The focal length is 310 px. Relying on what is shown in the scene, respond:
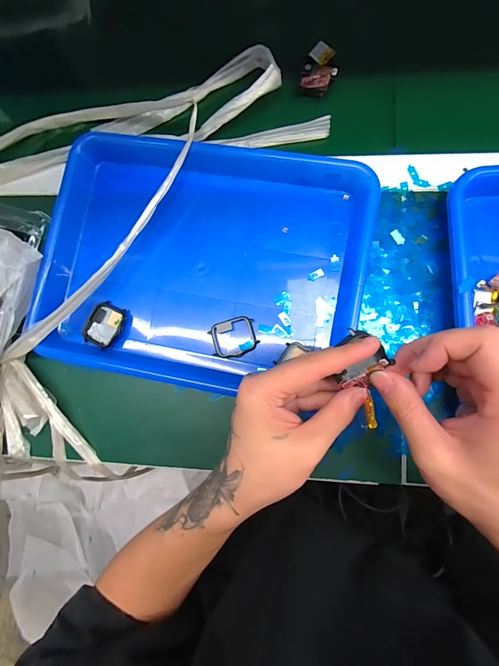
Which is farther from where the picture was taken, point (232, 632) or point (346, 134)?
point (346, 134)

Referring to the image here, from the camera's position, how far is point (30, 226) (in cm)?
32.8

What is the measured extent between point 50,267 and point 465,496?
1.328 feet

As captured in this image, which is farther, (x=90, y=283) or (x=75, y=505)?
(x=75, y=505)

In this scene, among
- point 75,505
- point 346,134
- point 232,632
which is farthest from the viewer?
point 75,505

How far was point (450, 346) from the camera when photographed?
17.0cm

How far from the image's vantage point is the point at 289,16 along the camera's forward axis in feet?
2.734

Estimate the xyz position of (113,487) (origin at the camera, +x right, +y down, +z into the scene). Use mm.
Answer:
(-388, 440, 871)

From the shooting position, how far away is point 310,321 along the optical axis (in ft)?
1.048

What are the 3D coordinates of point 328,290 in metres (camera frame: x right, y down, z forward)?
(0.082, -0.045, 0.320)

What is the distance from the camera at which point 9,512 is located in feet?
3.485

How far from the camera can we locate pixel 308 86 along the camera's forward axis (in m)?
0.343

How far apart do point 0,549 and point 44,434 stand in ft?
3.976

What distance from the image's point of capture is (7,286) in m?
0.299

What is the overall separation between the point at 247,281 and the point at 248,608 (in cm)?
29.0

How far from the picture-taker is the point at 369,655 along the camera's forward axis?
21.7 cm

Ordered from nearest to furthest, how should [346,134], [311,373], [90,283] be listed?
[311,373] → [90,283] → [346,134]

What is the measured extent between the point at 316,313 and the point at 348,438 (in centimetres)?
12.9

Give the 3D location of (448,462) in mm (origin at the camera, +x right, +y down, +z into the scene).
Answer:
(115, 75, 177)

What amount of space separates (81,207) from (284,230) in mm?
229

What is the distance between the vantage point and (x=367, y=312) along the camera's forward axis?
0.316m

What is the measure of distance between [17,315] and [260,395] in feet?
0.912
